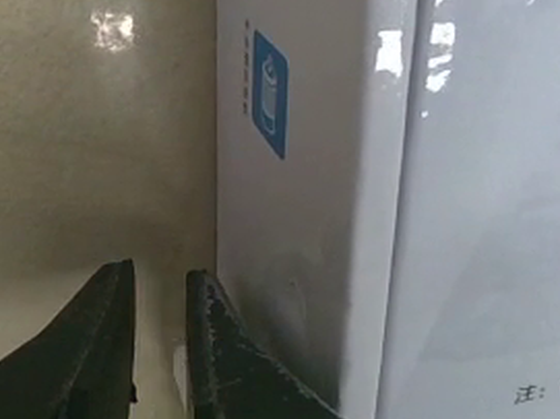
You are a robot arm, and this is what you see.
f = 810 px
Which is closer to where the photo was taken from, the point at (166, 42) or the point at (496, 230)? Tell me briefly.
The point at (496, 230) is nearer.

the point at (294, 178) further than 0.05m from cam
yes

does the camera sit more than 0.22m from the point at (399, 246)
no

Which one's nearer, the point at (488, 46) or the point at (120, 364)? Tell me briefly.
Going with the point at (488, 46).

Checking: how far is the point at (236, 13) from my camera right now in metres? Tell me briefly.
It's 0.132m away.

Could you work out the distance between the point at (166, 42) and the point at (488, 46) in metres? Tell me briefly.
Best guess: 0.062m.

